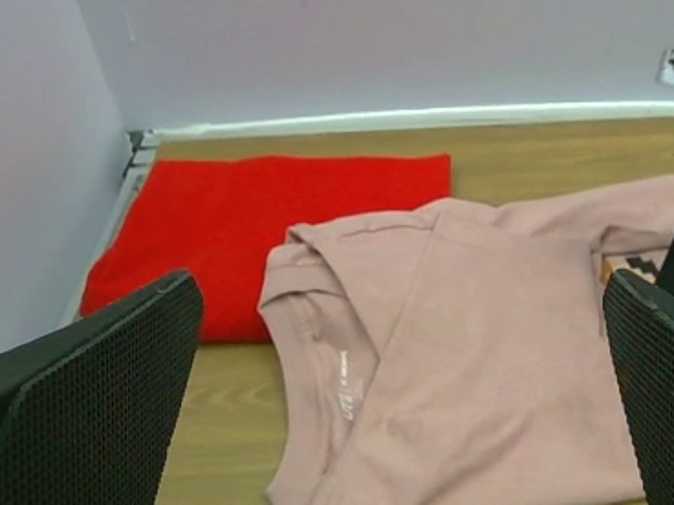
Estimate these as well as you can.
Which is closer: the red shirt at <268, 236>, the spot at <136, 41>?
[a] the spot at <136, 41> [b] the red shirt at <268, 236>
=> b
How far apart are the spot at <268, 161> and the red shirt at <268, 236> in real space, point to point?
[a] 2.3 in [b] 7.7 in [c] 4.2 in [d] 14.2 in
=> c
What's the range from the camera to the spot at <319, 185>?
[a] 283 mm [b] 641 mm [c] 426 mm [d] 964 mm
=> b
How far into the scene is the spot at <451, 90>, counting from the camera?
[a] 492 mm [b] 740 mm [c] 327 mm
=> b
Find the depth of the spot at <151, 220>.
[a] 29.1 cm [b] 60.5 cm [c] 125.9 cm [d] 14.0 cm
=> b
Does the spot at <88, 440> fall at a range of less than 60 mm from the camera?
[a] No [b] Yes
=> a
